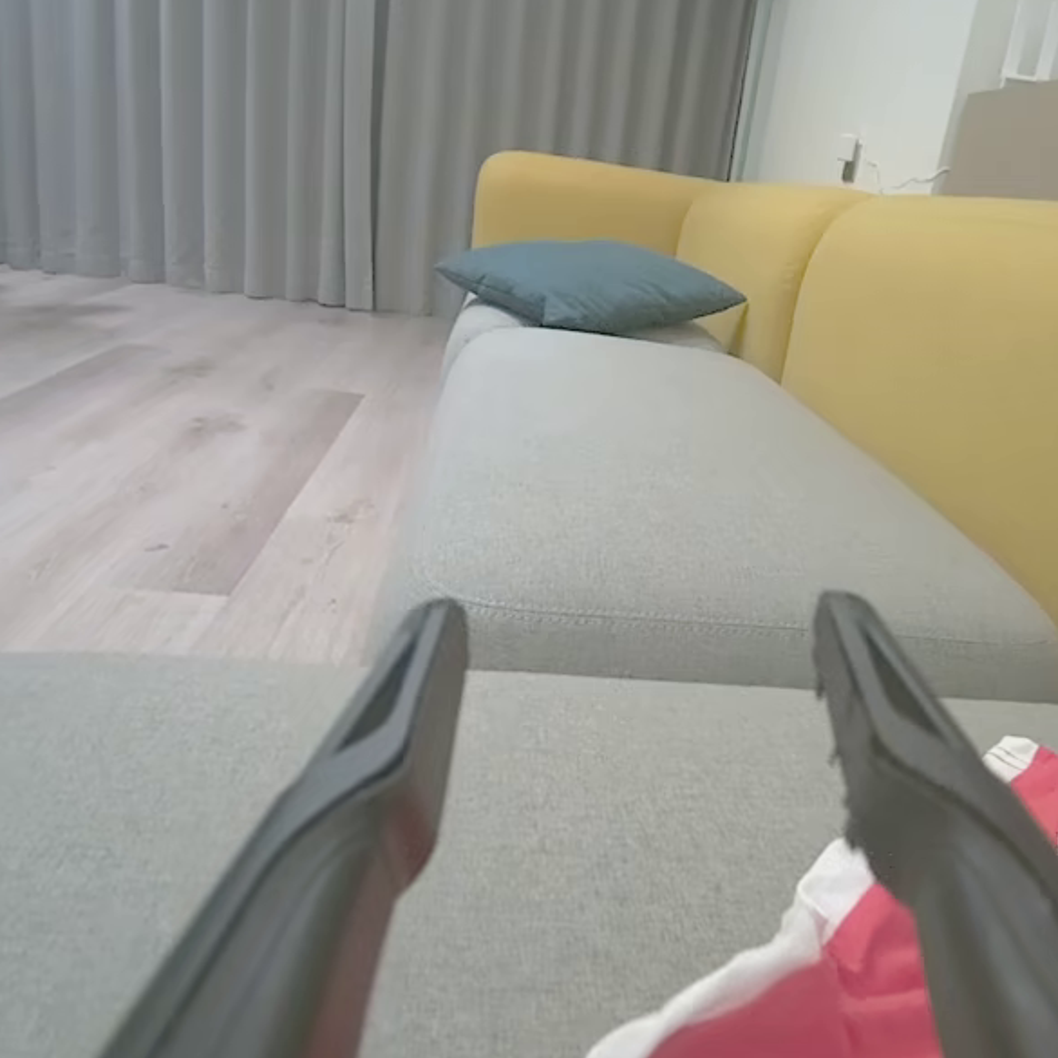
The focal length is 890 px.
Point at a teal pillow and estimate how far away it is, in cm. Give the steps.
Pixel: (614, 288)
Opposite edges: (463, 287), (731, 287)
Size in pixels = 731 - 463 = 268 px
True size: about 54.8 cm
Depth = focal length * true size / size in pixels = 890 * 54.8 / 268 = 182.0 cm
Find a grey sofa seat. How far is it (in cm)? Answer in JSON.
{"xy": [639, 519], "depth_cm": 73.3}
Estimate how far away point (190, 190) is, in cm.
338.7
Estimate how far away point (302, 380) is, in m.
2.421
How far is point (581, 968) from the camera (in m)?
0.286
